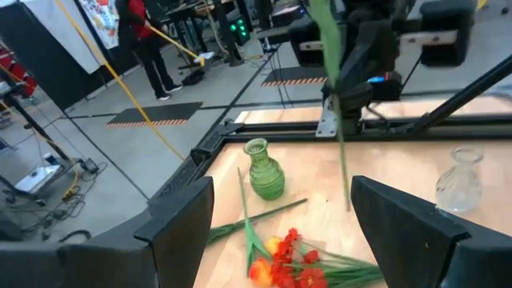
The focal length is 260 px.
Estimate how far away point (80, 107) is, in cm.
474.6
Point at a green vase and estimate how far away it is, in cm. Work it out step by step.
Position in the image: (266, 170)
Edges: (258, 137), (272, 200)
Apparent span = sqrt((272 - 258)^2 + (200 - 137)^2) = 65 px
Actual span: about 13.9 cm
Distance from the camera = focal length * actual span / apparent span = 260 * 13.9 / 65 = 55.6 cm
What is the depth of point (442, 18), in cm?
22.7
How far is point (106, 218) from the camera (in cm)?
207.8
